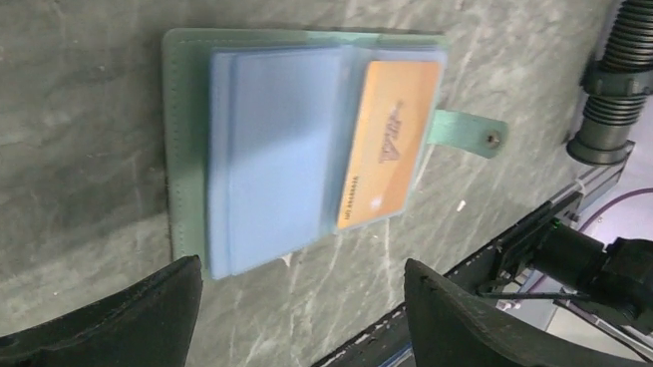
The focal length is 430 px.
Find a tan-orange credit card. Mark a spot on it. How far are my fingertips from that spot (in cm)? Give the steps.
Where the fingertips would meet: at (301, 266), depth ~ 14.9 cm
Tan-orange credit card: at (400, 81), depth ~ 20.3 cm
Ahead = object depth - fingertip depth = 20.3 - 14.9 = 5.4 cm
Right of the fingertips ~ 4.5 cm
Down from the fingertips ~ -8.1 cm
Distance = sqrt(ahead**2 + right**2 + down**2) = sqrt(5.4**2 + 4.5**2 + (-8.1)**2) = 10.7 cm
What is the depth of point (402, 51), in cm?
19.8
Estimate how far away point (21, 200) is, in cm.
13.3
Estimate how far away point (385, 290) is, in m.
0.326
